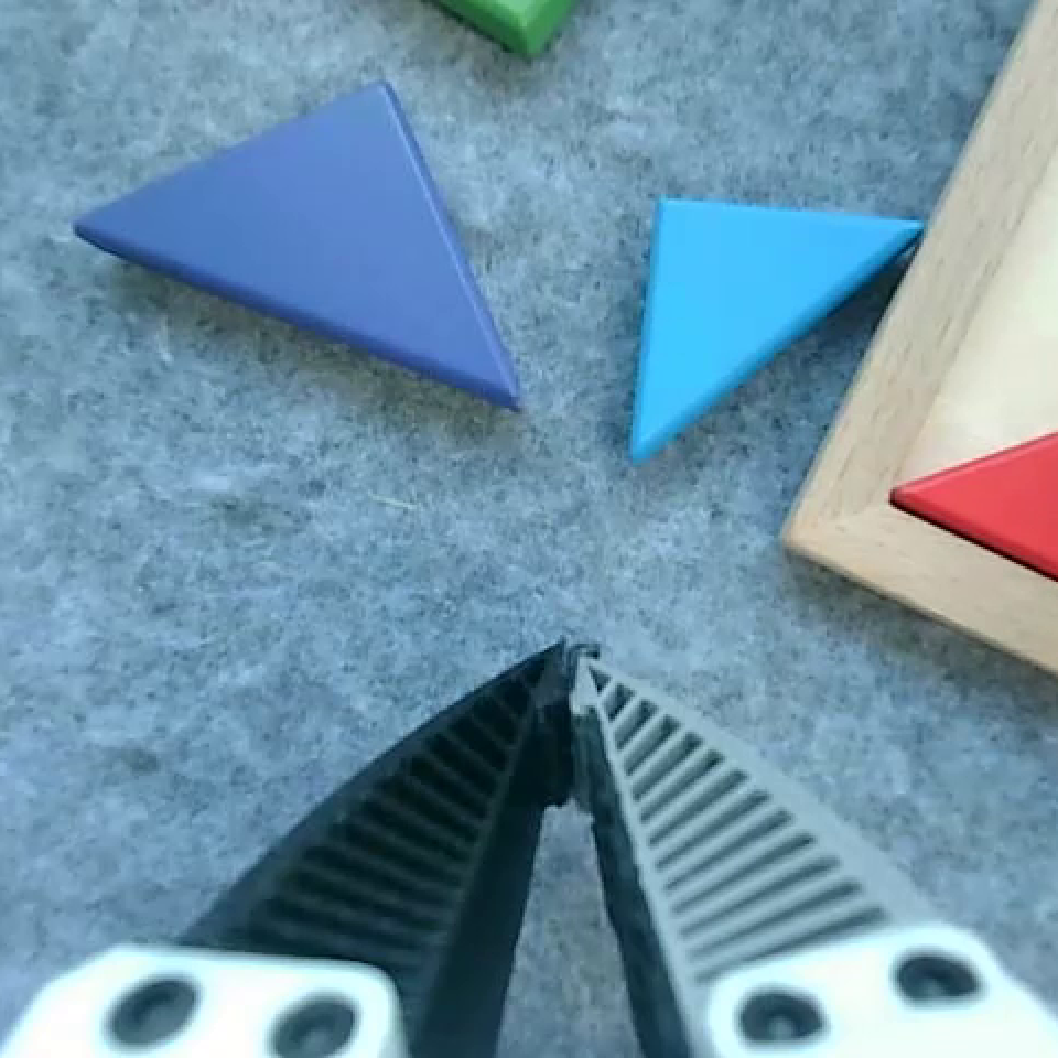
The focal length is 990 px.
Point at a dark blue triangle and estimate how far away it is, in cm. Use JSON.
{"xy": [318, 225], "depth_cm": 13.0}
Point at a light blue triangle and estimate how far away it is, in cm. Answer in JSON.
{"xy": [743, 276], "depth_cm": 12.6}
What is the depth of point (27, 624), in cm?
13.8
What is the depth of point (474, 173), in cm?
13.9
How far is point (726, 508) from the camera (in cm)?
13.3
